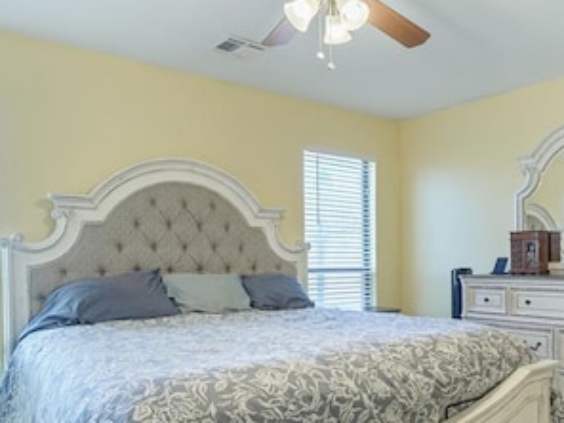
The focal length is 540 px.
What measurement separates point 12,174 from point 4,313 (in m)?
0.81

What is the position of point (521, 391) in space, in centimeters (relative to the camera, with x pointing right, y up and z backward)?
(110, -83, -228)

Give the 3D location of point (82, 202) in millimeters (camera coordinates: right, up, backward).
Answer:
(-1184, 30, -3609)

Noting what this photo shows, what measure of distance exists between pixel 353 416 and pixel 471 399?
0.70m

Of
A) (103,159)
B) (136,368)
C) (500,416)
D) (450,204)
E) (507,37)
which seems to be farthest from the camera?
(450,204)

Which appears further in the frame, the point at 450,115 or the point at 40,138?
the point at 450,115

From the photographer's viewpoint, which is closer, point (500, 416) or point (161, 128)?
point (500, 416)

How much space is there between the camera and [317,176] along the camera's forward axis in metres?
4.76

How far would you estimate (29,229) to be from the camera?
3.54m

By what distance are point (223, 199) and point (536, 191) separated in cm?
235

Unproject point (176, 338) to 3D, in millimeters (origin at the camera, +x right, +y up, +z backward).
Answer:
(-456, -578, -2501)

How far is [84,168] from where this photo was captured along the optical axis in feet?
12.2

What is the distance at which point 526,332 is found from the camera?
11.2 ft

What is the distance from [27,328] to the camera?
10.5 feet

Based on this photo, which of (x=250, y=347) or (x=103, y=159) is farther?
(x=103, y=159)

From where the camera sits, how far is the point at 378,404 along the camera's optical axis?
1846 millimetres

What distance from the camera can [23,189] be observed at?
3.54 metres

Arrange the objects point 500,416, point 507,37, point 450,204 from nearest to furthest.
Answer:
point 500,416
point 507,37
point 450,204

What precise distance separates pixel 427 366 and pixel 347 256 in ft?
9.32

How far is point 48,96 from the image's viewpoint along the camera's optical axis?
367 centimetres

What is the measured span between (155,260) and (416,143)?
2.67 m

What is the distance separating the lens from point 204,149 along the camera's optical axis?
13.7 feet

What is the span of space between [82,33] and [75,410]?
8.14ft
